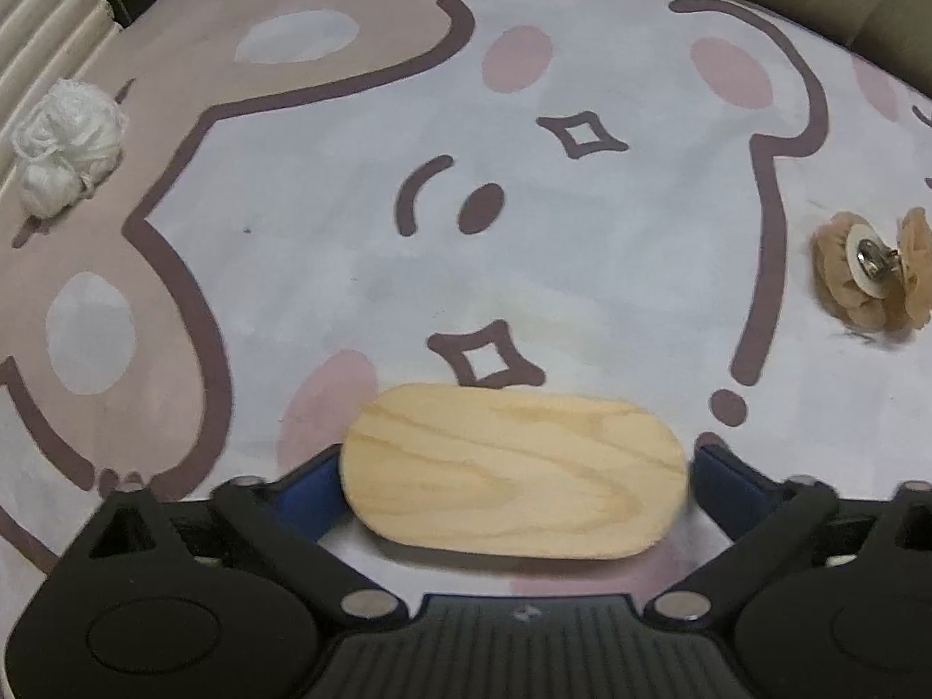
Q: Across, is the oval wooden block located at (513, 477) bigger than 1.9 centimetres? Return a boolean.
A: true
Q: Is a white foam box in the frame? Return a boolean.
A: false
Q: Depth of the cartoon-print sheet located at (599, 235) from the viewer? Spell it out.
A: eighteen centimetres
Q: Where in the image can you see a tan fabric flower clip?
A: (876, 278)
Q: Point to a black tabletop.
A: not visible
